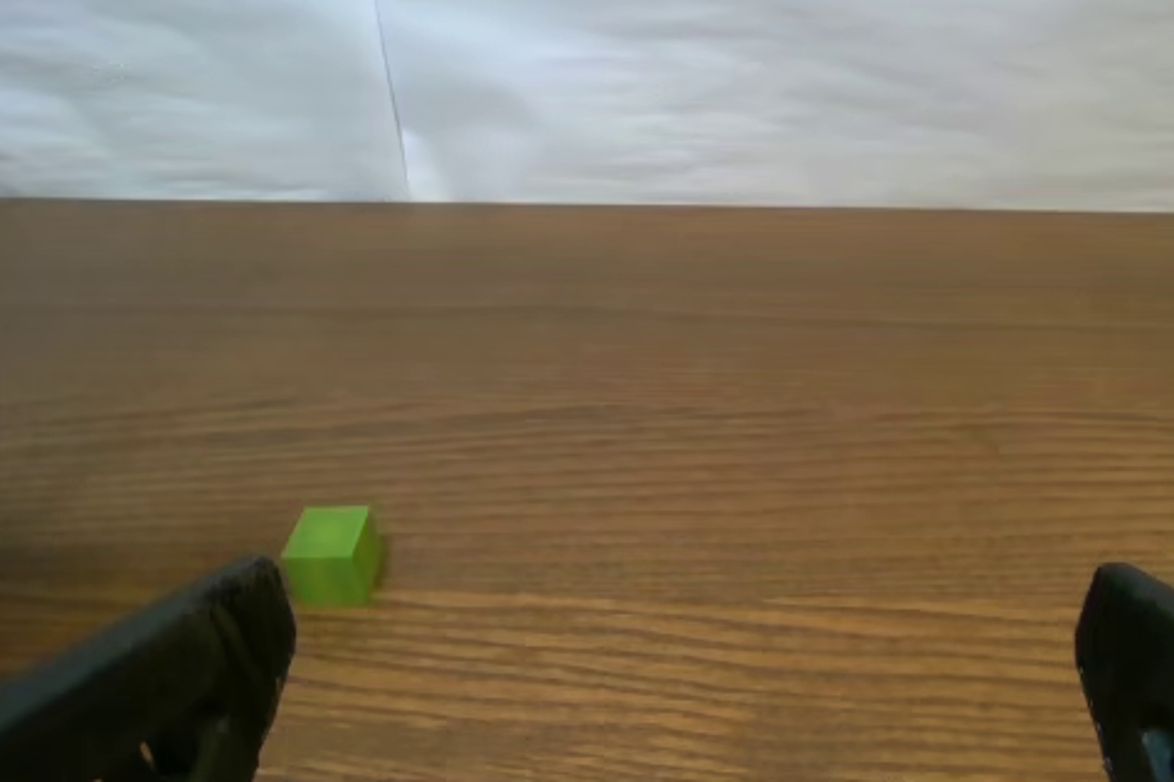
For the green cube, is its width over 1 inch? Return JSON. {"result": true}
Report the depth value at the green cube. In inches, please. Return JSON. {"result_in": 11.5}
